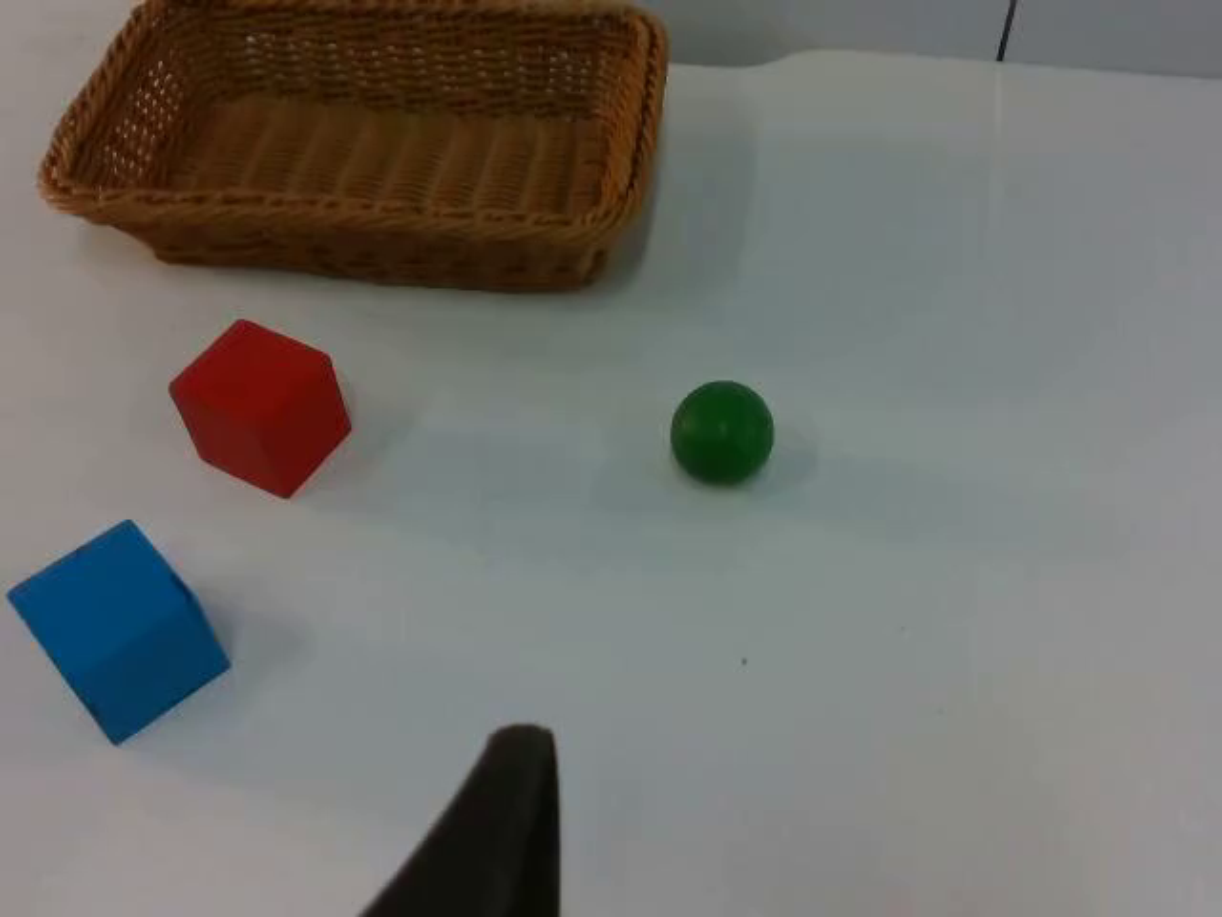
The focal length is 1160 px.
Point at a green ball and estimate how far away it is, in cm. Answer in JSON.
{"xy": [722, 430], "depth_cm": 48.4}
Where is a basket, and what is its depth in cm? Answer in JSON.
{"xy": [344, 251], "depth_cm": 58.0}
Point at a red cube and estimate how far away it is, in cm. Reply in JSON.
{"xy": [262, 405], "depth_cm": 47.7}
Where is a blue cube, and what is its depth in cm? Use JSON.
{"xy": [119, 625], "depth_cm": 41.0}
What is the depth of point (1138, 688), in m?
0.439
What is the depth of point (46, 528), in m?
0.506
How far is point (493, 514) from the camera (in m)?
0.502
